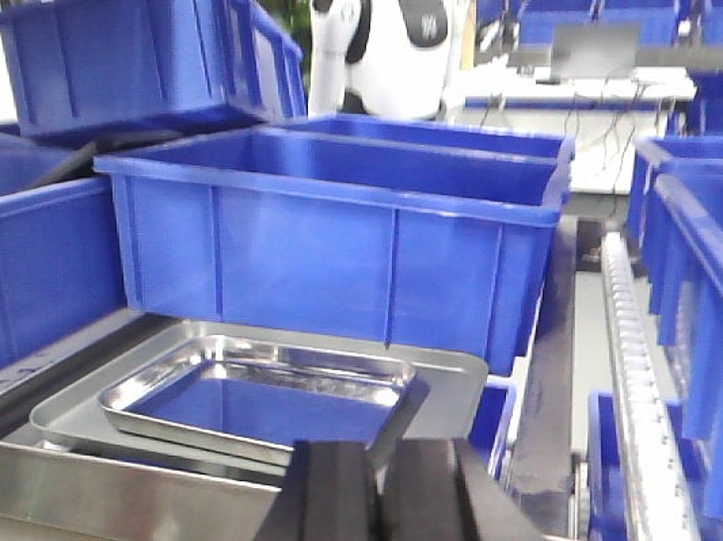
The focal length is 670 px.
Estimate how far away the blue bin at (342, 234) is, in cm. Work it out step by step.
Physical size ≈ 44.0 cm
Opposite edges: (115, 193), (542, 270)
Size in pixels = √((542 - 115)² + (270 - 193)²) = 434 px
Distance = focal length × physical size / size in pixels = 670 × 44.0 / 434 = 67.9 cm
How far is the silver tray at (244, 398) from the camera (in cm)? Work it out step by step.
Physical size ≈ 23.5 cm
Opposite edges: (118, 382), (388, 418)
Size in pixels = √((388 - 118)² + (418 - 382)²) = 272 px
Distance = focal length × physical size / size in pixels = 670 × 23.5 / 272 = 57.9 cm
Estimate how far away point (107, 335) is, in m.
0.693
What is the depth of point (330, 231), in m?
0.646
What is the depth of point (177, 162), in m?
0.790
